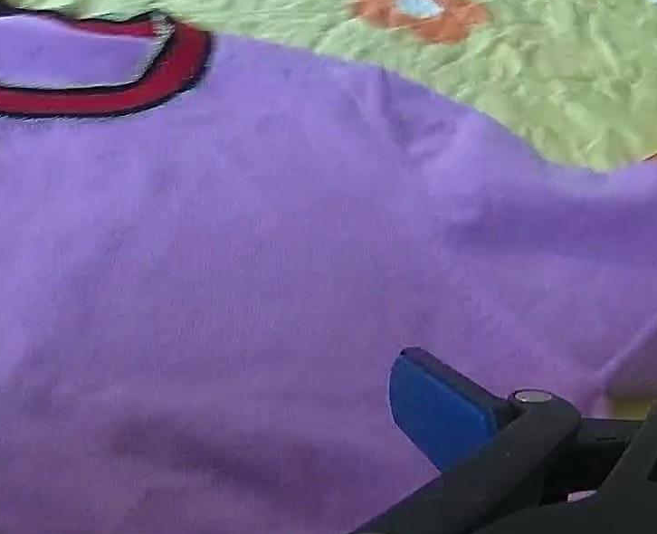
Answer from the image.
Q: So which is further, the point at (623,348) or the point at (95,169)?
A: the point at (95,169)
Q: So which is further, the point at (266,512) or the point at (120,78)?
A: the point at (120,78)
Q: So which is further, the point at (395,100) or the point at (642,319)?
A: the point at (395,100)
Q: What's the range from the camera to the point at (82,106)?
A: about 29.6 cm
